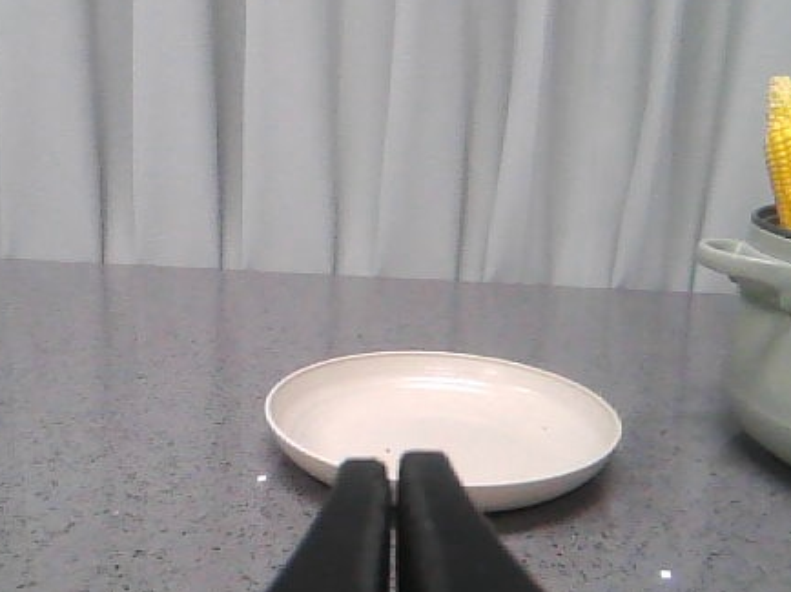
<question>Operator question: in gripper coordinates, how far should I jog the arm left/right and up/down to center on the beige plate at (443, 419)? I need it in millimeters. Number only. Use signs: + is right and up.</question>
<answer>(+39, -201)</answer>
